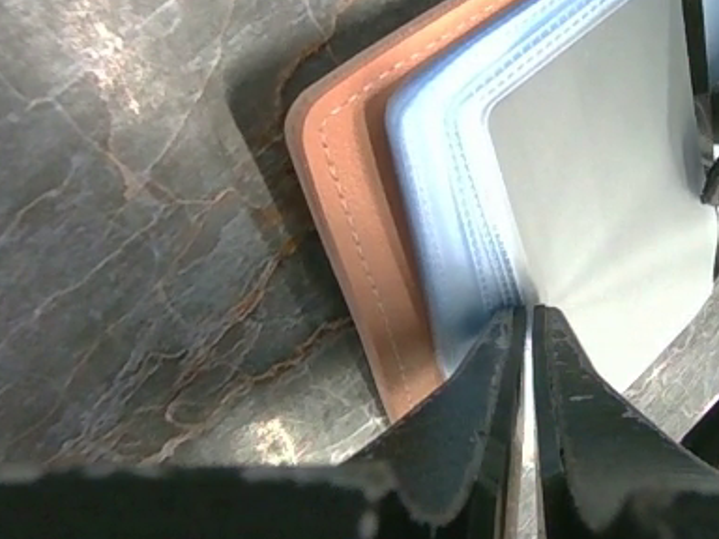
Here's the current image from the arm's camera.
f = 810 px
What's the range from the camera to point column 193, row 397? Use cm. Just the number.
12.2
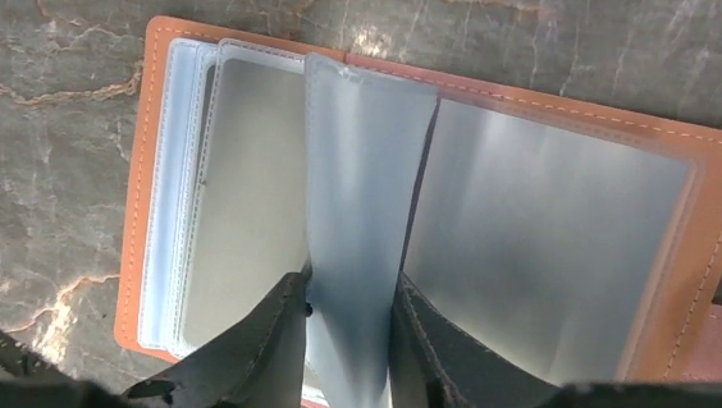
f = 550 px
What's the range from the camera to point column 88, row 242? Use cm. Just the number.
18.0
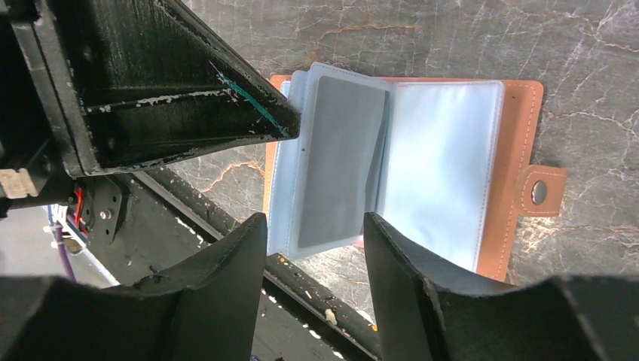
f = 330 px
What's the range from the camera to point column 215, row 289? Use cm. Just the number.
7.3
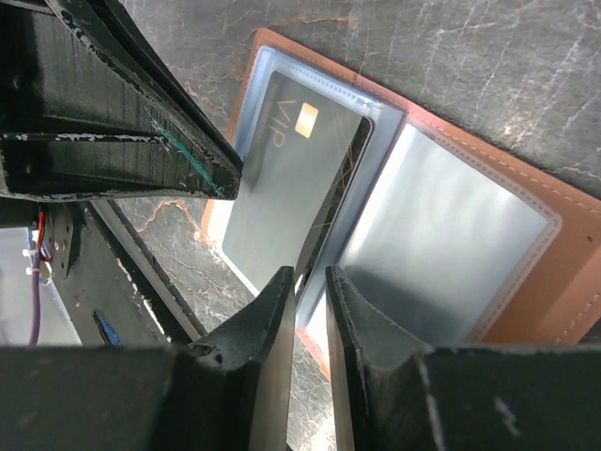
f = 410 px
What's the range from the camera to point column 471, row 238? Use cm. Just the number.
11.6
